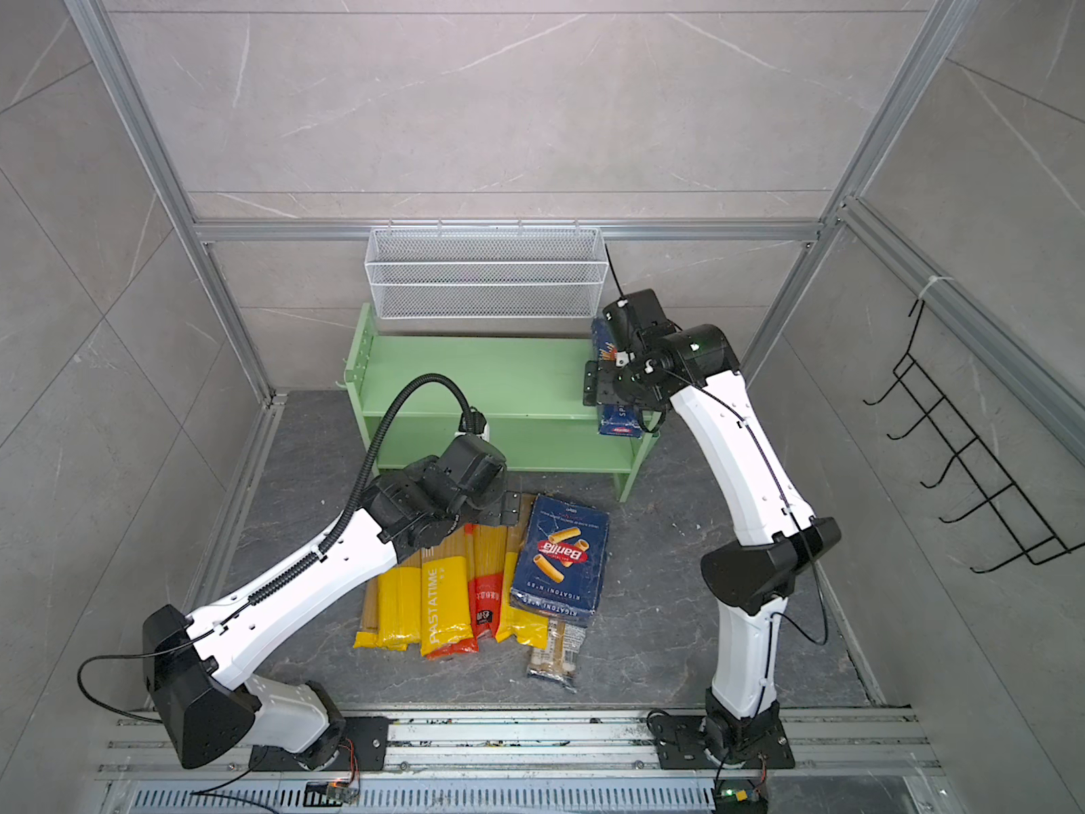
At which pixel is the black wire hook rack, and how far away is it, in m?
(1039, 544), 0.593 m
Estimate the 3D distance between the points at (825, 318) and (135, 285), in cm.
124.2
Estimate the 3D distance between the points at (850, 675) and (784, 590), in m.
0.447
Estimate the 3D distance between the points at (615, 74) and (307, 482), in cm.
92.0
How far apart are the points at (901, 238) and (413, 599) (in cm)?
98.8
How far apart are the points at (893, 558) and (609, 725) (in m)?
0.510
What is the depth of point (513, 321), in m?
1.111
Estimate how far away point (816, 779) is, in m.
0.725
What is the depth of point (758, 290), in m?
1.047
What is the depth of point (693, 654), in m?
0.839
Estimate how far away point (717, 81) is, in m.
0.760
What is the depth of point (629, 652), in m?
0.842
